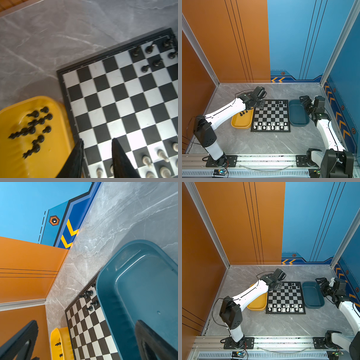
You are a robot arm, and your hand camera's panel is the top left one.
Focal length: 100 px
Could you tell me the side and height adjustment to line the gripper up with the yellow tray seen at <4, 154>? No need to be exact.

Left: 209 millimeters, down: 140 millimeters.

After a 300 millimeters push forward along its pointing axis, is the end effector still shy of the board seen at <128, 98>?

No.

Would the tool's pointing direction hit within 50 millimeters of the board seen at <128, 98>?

No.

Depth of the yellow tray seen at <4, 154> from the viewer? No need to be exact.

225 millimeters.

